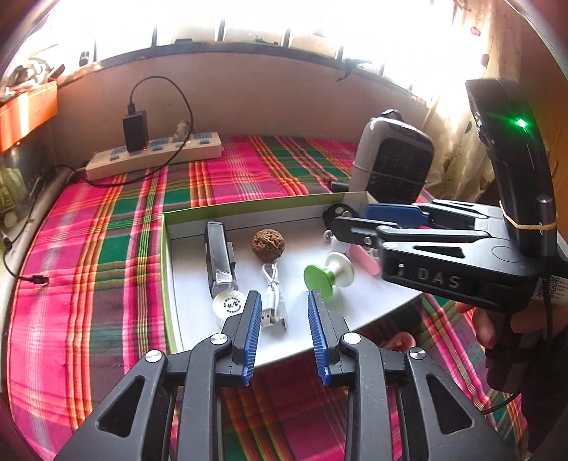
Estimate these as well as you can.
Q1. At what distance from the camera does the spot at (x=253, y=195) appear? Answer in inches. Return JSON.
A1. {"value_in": 10.8}

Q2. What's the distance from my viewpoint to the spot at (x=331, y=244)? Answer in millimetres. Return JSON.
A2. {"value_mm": 233}

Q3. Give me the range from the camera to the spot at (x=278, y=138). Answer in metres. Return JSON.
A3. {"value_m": 0.460}

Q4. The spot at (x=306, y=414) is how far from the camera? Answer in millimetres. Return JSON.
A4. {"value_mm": 115}

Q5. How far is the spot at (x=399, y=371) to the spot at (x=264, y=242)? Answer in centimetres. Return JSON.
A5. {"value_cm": 14.9}

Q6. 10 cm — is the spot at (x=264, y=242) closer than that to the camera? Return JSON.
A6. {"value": false}

